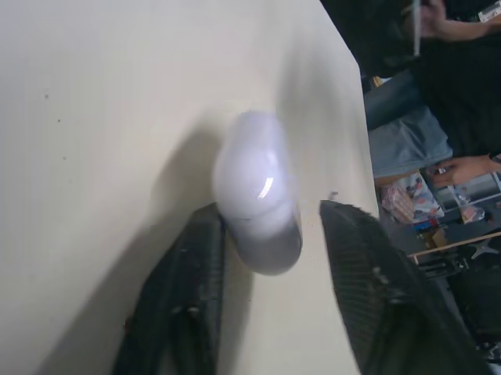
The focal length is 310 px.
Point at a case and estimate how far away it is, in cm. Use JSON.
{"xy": [257, 191], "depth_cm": 7.4}
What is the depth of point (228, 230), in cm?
8.4
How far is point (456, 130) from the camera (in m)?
0.91
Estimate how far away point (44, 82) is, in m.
0.07
